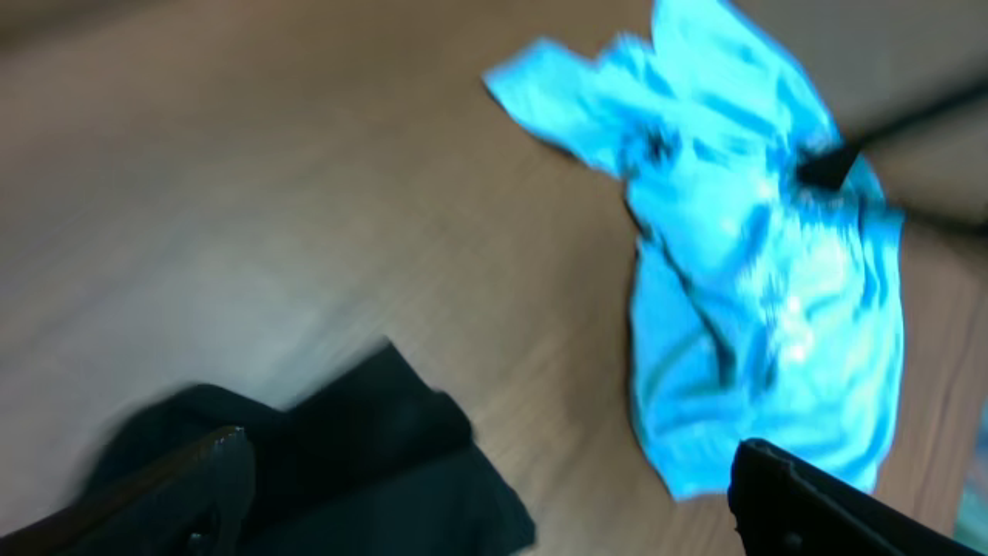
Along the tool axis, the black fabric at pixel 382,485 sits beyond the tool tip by 14.6 cm.
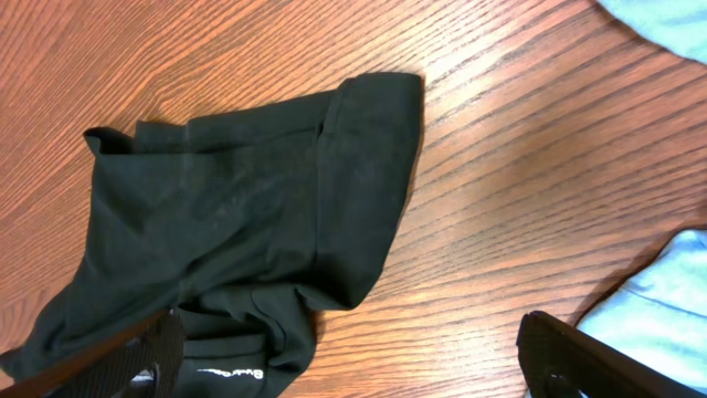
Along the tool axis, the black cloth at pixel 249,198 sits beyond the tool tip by 17.0 cm.
